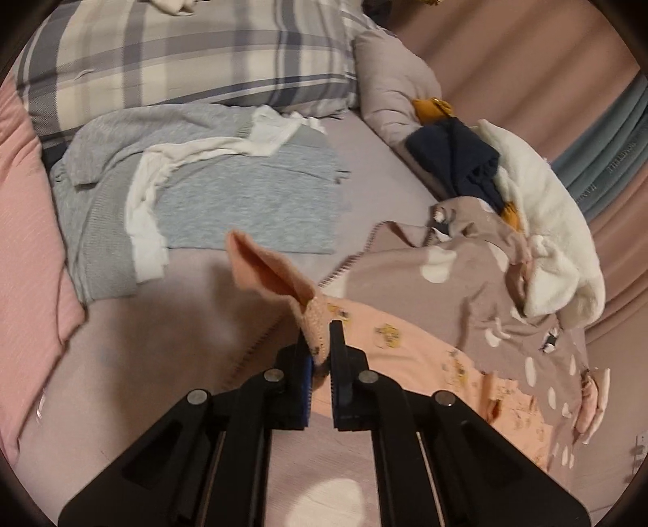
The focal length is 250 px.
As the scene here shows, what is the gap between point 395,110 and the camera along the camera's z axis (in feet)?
1.47

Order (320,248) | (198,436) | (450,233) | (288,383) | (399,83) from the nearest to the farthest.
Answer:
(198,436) < (288,383) < (320,248) < (450,233) < (399,83)

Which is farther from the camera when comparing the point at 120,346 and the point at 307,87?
the point at 307,87

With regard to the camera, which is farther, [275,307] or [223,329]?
[275,307]

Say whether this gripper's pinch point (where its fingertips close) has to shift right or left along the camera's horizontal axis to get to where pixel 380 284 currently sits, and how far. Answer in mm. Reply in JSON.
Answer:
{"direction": "right", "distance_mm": 56}

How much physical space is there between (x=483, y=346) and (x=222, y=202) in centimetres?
37.4

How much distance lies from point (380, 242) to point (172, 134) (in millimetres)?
245

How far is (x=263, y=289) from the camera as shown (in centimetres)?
13.8

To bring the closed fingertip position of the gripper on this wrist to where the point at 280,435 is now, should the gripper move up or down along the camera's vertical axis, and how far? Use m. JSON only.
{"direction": "down", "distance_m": 0.078}

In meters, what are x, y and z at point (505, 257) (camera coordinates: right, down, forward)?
(0.345, -0.014, 0.383)

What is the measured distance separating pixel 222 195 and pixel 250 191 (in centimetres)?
2.8

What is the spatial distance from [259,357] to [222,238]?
9.5 centimetres

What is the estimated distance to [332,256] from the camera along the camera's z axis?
0.23m

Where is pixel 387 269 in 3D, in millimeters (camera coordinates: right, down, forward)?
(65, 5, 254)

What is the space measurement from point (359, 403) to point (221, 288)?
0.451 ft

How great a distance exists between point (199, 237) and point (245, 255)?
0.216 ft

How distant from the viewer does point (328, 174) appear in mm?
268

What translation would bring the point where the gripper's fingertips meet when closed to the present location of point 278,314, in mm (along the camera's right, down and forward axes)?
(-34, 2, 51)

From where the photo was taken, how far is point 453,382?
0.710ft

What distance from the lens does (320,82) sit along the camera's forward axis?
0.29 metres

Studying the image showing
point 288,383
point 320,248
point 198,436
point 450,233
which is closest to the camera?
point 198,436

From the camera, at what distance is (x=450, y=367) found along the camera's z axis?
0.22 meters

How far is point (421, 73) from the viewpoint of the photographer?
17.73 inches

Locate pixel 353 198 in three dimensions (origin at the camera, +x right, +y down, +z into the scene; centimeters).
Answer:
(3.7, -8.6, 31.2)

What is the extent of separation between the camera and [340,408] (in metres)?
0.06

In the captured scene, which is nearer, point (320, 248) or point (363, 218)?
point (320, 248)

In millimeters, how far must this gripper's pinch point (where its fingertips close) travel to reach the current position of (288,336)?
56
